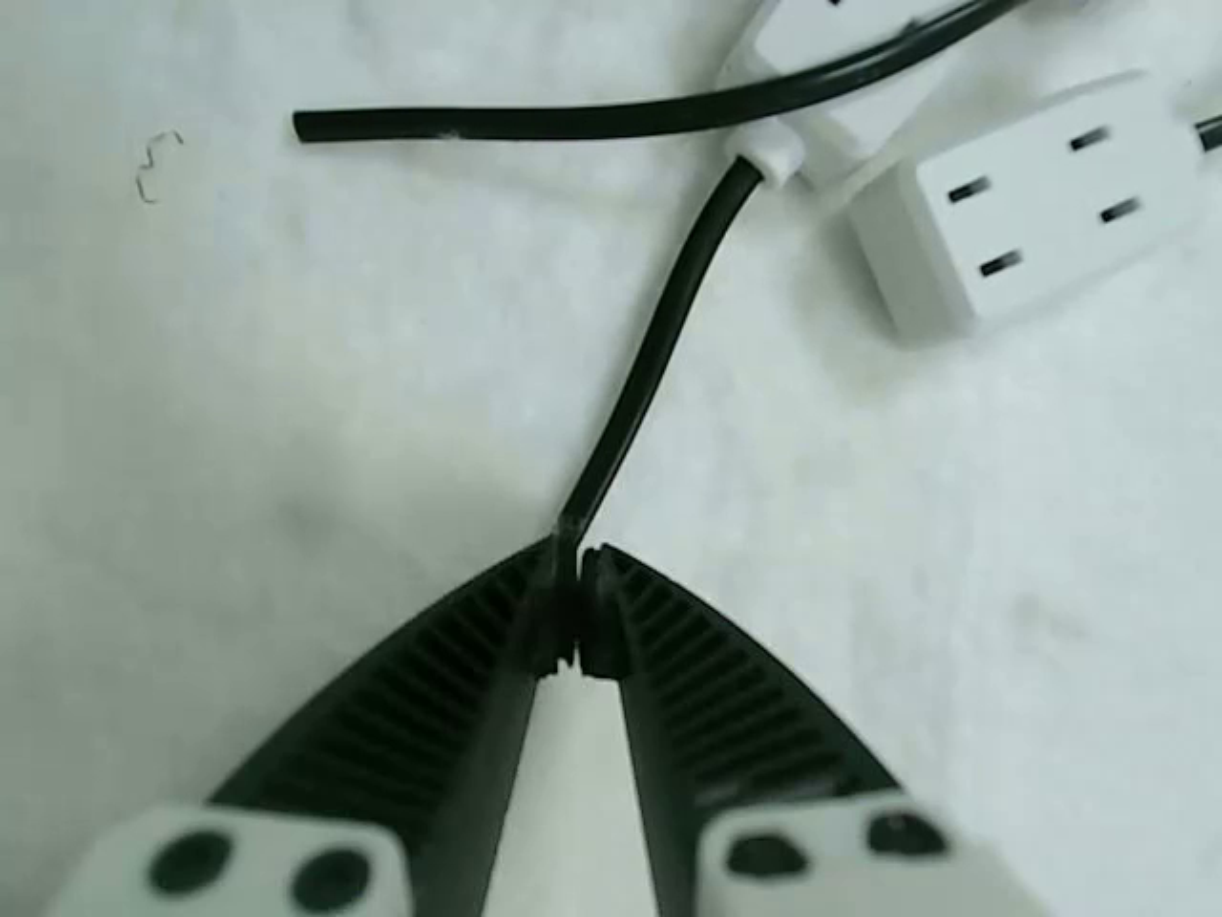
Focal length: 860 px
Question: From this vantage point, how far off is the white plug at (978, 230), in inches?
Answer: 5 inches

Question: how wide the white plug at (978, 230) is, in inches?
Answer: 1 inch

